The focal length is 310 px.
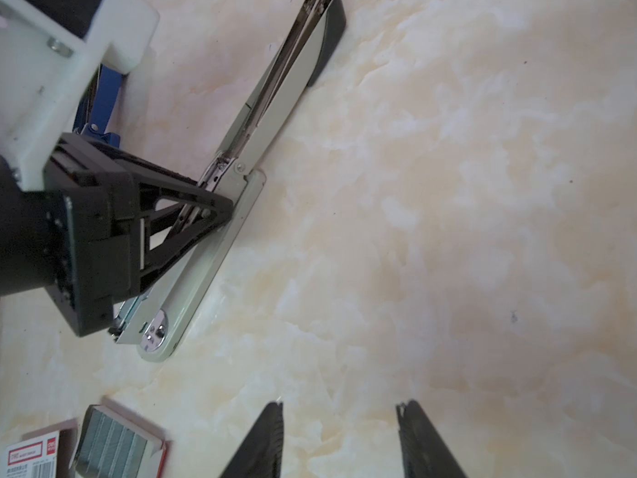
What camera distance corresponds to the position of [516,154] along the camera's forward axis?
0.166 meters

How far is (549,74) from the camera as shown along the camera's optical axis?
169mm

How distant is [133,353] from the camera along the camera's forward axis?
0.810 ft

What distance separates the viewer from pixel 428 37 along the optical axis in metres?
0.211

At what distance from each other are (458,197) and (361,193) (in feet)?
0.196

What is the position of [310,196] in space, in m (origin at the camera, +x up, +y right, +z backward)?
(0.028, -0.005, -0.216)

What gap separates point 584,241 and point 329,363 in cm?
14.6

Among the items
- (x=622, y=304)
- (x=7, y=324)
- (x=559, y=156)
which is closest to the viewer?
(x=622, y=304)

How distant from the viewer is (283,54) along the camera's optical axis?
0.232m

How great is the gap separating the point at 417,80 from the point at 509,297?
14.3 centimetres

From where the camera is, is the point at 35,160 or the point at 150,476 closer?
the point at 35,160

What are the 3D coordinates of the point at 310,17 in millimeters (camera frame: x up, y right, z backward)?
(152, -5, -229)

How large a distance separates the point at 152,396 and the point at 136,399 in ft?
0.053

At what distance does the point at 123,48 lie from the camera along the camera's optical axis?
0.450 ft

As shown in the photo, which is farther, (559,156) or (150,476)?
(150,476)

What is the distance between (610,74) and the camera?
156 millimetres

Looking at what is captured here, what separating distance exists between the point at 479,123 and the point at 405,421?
16.4cm

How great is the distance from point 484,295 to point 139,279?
0.576 feet

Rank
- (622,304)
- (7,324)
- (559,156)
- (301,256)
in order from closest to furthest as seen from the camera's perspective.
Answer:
(622,304)
(559,156)
(301,256)
(7,324)

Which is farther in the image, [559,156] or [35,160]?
[559,156]

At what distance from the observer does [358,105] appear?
0.220 m

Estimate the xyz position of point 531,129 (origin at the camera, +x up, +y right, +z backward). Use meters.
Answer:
(0.058, 0.120, -0.166)

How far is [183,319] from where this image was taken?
0.226 metres
